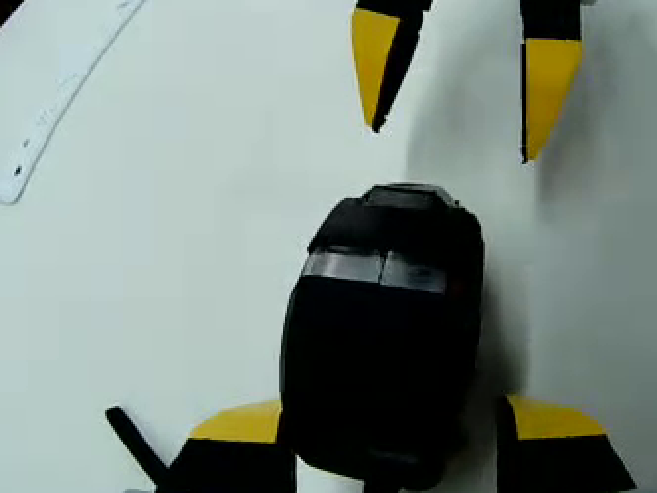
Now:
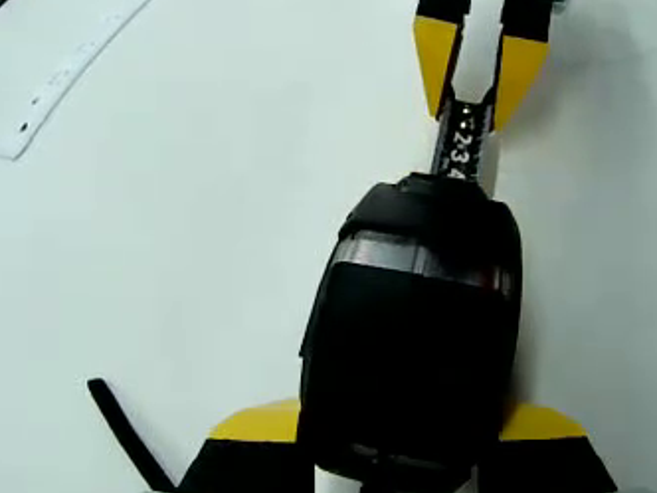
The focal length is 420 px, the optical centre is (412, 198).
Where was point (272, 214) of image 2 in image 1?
[258, 234]
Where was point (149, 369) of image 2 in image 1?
[160, 393]
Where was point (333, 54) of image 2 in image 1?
[305, 64]
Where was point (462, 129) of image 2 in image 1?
moved
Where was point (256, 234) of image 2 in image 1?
[245, 255]
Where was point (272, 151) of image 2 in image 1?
[253, 170]
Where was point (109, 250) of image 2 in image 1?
[112, 283]
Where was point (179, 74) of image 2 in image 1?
[159, 100]
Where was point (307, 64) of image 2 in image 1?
[281, 77]
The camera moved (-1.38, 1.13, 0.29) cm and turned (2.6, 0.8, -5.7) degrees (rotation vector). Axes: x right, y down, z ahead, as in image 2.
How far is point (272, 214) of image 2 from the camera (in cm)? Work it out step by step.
Same point in image 1: (258, 234)
Lens distortion: too large to triangulate
Depth ≈ 19.2 cm
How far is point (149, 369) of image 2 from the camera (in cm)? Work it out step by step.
Same point in image 1: (160, 393)
Lens distortion: too large to triangulate
Depth ≈ 14.8 cm
